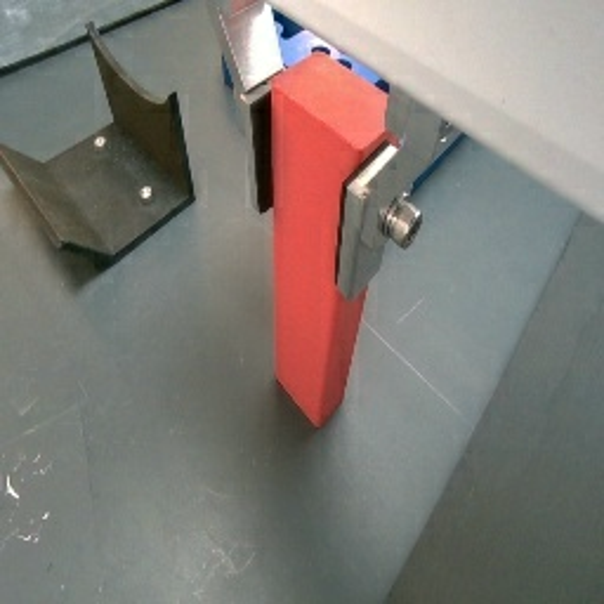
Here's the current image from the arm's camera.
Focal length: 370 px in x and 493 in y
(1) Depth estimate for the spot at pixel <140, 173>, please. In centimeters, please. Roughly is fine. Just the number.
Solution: 32
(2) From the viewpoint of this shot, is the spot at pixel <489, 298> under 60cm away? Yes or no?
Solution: Yes
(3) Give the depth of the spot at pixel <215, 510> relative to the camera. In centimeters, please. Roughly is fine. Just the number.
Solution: 20
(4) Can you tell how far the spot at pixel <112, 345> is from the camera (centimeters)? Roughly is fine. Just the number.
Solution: 25
